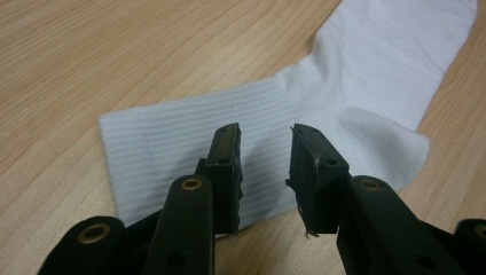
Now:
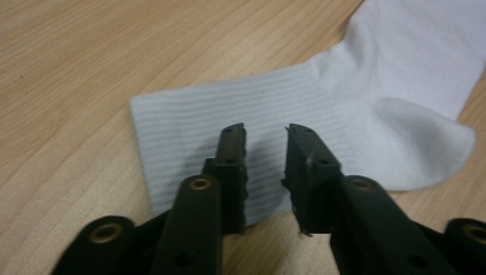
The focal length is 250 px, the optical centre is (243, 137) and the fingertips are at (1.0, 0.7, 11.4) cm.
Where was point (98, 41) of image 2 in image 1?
[69, 60]
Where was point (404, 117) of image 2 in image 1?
[366, 127]
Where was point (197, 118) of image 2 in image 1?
[167, 134]
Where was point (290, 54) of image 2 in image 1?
[259, 68]
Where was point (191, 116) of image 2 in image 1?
[161, 132]
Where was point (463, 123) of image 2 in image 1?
[422, 131]
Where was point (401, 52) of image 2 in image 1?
[366, 64]
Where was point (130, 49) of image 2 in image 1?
[101, 67]
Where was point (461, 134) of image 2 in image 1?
[417, 143]
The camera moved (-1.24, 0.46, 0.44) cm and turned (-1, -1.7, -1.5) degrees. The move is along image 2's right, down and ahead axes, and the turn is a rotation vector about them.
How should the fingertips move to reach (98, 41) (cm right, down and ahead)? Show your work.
Match in image 1: (69, 60)
Lens distortion: small
Corrected for the turn = (69, 60) rotated by (1, 1.7, 1.5) degrees = (81, 52)
Parallax in x = 81 - 98 = -17 px
Pixels from centre = 81 - 243 = -162 px
Depth = (focal length * move right - pixels from centre * move ahead) / parallax = (250 * (-1.24) - (-162) * 0.44) / (-17) = (-310 - (-71.28)) / (-17) = -238.72 / (-17) = 14.0 cm
Right of the camera = (x - centre x) * depth / focal length = (98 - 243) * 14.0 / 250 = -8.1 cm
Down from the camera = (y - centre y) * depth / focal length = (41 - 137) * 14.0 / 250 = -5.4 cm
From the fingertips = (right, down, depth) - fingertips = (-8.1, -5.4, 14.0) - (1.0, 0.7, 11.4) = (-9.1, -6.1, 2.6) cm
Between the fingers? no
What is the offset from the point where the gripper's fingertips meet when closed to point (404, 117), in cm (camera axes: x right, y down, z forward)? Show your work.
Match in image 1: (366, 127)
Lens distortion: small
Corrected for the turn = (366, 127) rotated by (1, 1.7, 1.5) degrees = (376, 126)
Parallax in x = 376 - 404 = -28 px
Pixels from centre = 376 - 243 = 133 px
Depth = (focal length * move right - pixels from centre * move ahead) / parallax = (250 * (-1.24) - 133 * 0.44) / (-28) = (-310 - 58.52) / (-28) = -368.52 / (-28) = 13.2 cm
Right of the camera = (x - centre x) * depth / focal length = (404 - 243) * 13.2 / 250 = 8.5 cm
Down from the camera = (y - centre y) * depth / focal length = (117 - 137) * 13.2 / 250 = -1.1 cm
From the fingertips = (right, down, depth) - fingertips = (8.5, -1.1, 13.2) - (1.0, 0.7, 11.4) = (7.5, -1.8, 1.8) cm
Between the fingers? no
